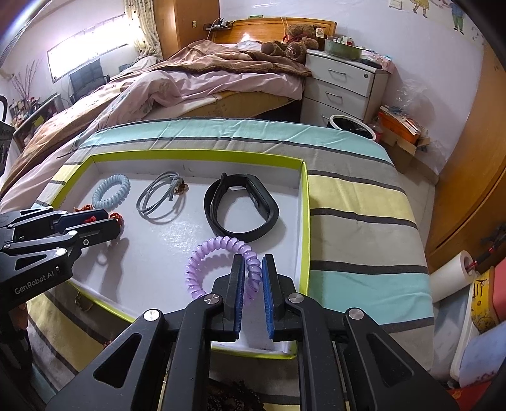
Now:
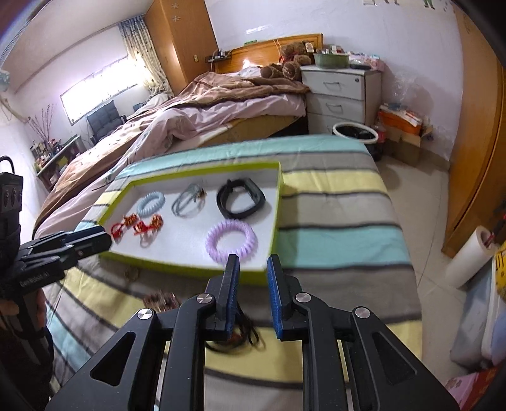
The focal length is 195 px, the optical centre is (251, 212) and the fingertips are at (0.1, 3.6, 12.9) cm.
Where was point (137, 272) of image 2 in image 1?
[90, 304]
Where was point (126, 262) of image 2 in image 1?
[73, 286]
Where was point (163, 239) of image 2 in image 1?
[123, 255]
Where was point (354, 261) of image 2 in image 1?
[387, 318]
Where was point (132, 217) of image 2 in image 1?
[85, 209]
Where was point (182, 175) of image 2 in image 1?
[157, 156]
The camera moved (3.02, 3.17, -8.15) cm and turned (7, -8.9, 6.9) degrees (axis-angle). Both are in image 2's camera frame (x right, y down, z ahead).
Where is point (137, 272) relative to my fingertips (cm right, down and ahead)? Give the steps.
In image 1: (90, 304)
Lens distortion: too large to triangulate
Depth by eye: about 20.4 cm
Right of the camera: about -14.1 cm
Down from the camera: about 7.5 cm
Offset = (right, down, depth) - fingertips = (-14.1, 7.5, 20.4) - (0.1, 3.6, 12.9) = (-14.2, 3.9, 7.5) cm
Is that point where the fingertips would close? no
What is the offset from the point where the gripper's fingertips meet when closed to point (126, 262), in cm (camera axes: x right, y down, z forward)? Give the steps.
In image 1: (73, 286)
Lens distortion: too large to triangulate
Depth by eye: about 20.8 cm
Right of the camera: about -16.2 cm
Down from the camera: about 6.5 cm
Offset = (right, down, depth) - fingertips = (-16.2, 6.5, 20.8) - (0.1, 3.6, 12.9) = (-16.3, 2.9, 7.9) cm
Is that point where the fingertips would close? no
